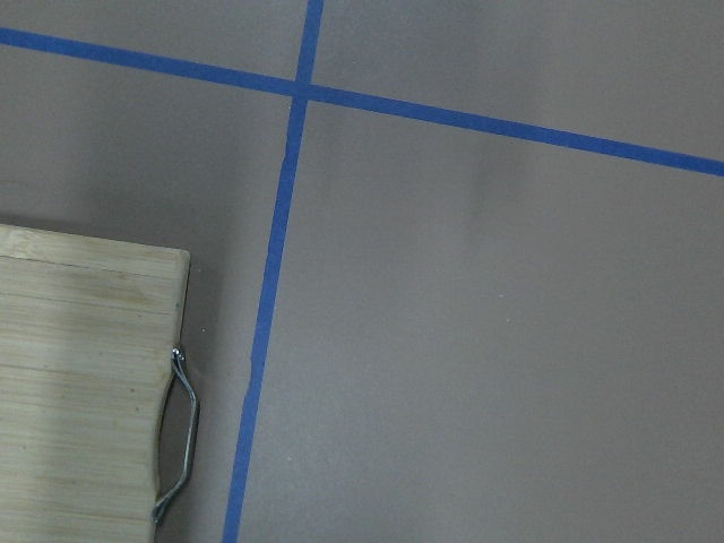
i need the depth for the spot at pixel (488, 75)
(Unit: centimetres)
35.5 centimetres
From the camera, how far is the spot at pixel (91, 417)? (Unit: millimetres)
329 millimetres
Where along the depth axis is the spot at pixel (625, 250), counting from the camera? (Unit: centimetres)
36.9 centimetres
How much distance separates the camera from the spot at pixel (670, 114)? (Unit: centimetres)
36.6 centimetres
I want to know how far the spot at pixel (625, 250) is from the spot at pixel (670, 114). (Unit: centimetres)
10.0 centimetres
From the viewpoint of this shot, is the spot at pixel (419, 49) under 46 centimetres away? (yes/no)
yes
